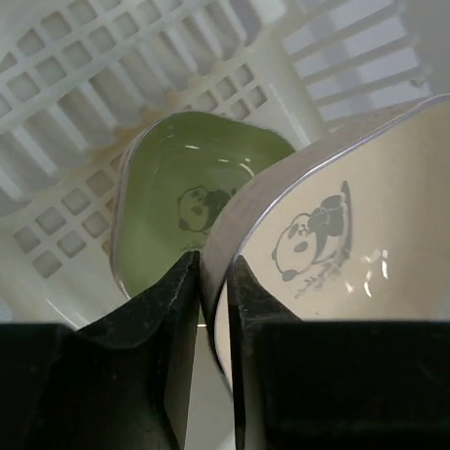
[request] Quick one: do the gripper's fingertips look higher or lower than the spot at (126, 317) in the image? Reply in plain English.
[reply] In the image, the gripper's fingertips appear higher than the spot at (126, 317).
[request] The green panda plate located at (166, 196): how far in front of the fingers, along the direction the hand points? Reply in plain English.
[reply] Close to 11.4 centimetres.
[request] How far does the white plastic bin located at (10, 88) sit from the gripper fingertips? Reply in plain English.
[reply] 20.0 centimetres away.
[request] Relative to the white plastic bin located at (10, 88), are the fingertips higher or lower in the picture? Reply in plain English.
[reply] The fingertips are lower in the picture.
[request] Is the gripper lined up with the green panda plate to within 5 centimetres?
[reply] no
